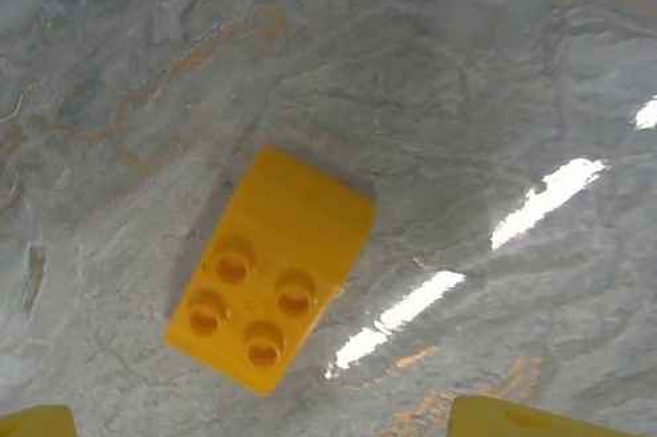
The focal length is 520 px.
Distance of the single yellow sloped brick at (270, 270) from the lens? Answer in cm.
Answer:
Approx. 12.0 centimetres.
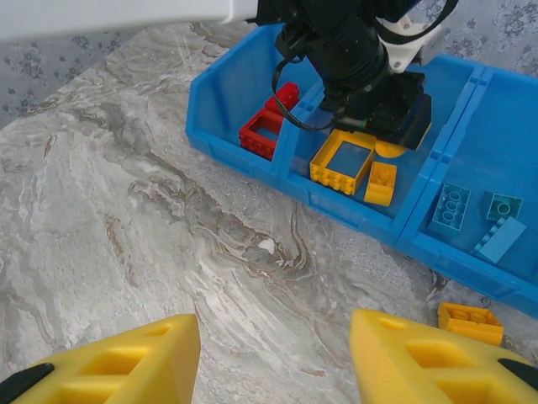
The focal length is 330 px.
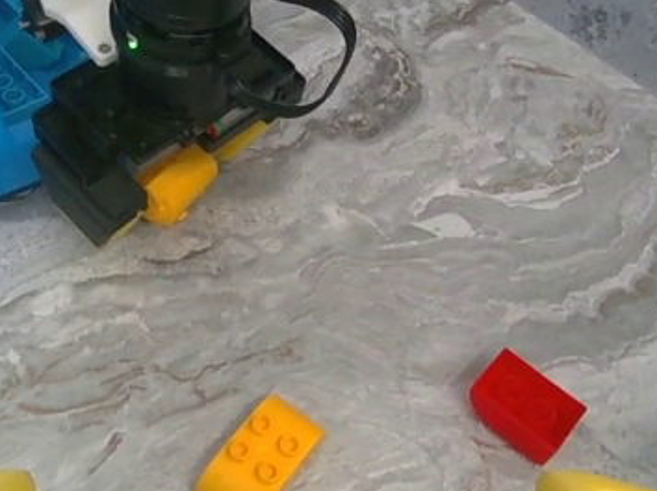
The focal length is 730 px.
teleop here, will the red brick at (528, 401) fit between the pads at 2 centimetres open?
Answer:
No.
